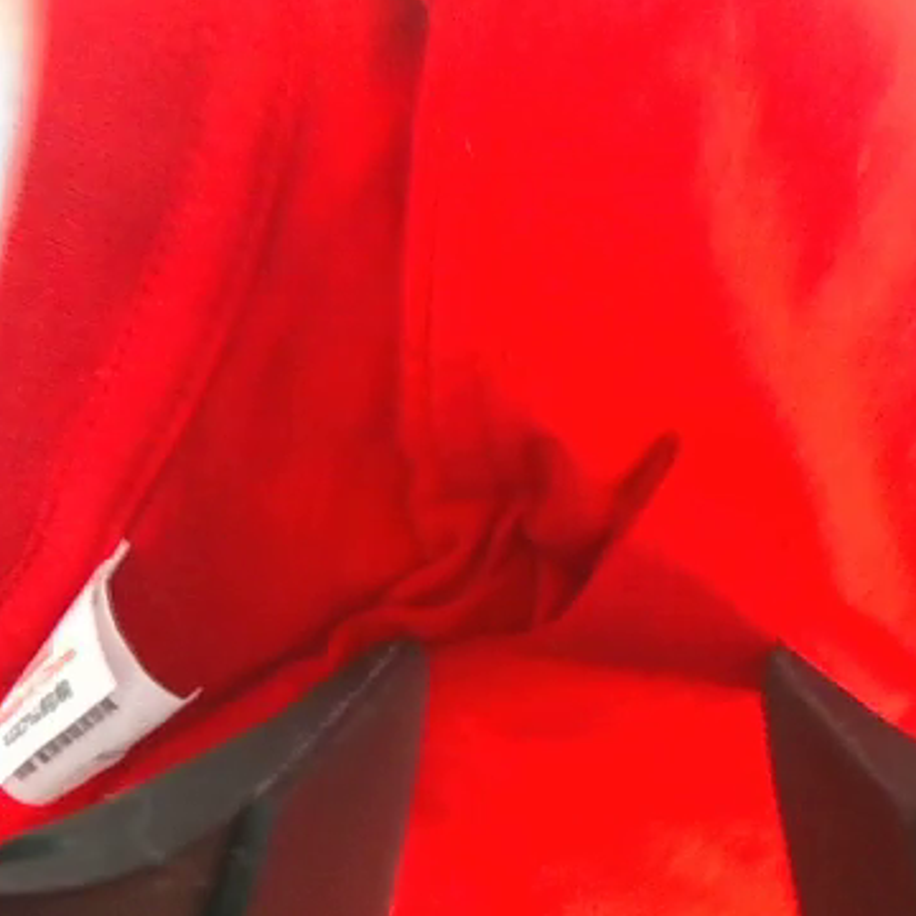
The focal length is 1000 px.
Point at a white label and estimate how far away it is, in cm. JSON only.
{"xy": [85, 703], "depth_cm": 12.9}
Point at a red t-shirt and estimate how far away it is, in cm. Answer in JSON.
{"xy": [609, 316], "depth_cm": 13.1}
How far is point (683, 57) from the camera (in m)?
0.122
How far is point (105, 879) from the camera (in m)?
0.063
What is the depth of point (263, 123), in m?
0.117
